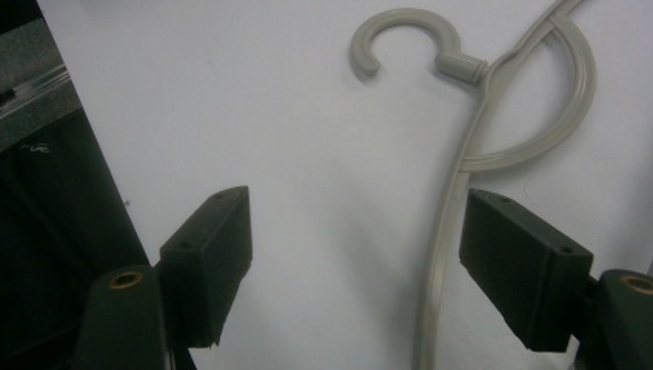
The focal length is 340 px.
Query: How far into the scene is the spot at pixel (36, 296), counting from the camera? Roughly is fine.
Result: About 0.23 metres
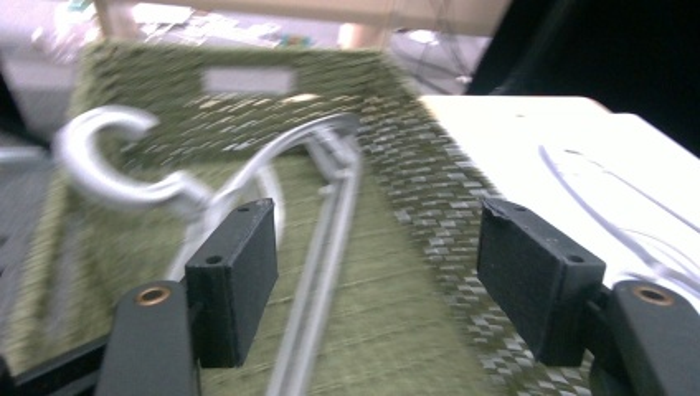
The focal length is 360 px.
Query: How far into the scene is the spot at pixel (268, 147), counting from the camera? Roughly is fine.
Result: About 0.29 metres
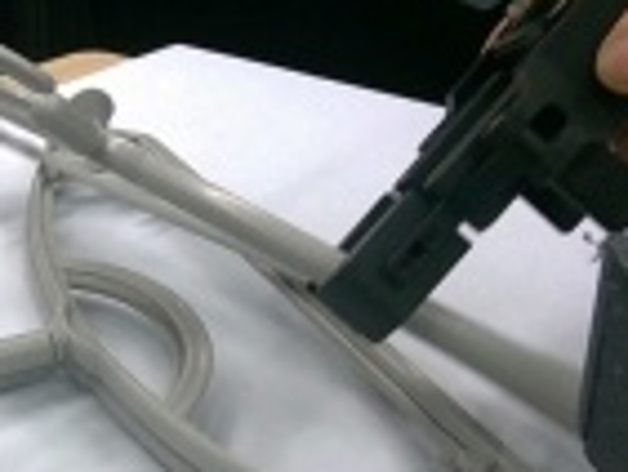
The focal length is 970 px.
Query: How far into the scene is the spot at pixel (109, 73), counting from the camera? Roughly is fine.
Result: About 0.68 metres
